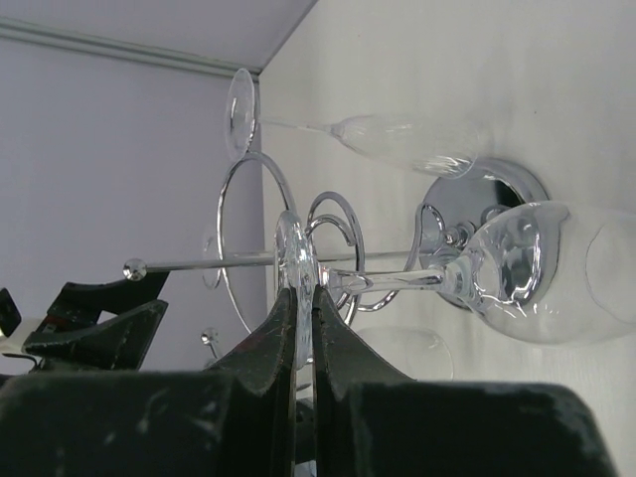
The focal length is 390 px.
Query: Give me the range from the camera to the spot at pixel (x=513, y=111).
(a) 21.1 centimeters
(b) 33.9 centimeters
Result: (b) 33.9 centimeters
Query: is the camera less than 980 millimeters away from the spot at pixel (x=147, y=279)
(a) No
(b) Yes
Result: (b) Yes
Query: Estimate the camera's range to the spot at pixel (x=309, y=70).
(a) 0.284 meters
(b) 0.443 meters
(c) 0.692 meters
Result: (c) 0.692 meters
